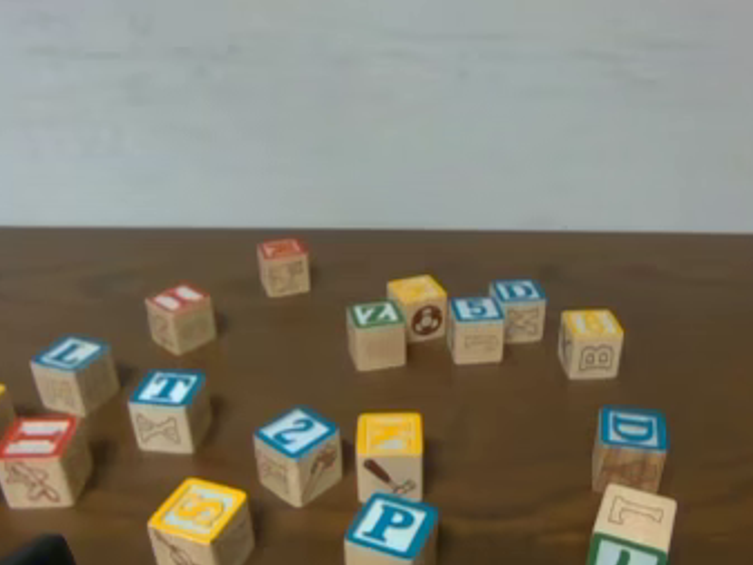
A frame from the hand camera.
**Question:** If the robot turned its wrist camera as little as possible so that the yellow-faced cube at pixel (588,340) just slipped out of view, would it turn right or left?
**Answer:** left

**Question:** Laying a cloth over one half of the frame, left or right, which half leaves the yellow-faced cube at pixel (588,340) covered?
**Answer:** right

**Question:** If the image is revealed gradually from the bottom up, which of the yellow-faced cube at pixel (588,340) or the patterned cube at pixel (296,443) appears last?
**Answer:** the yellow-faced cube

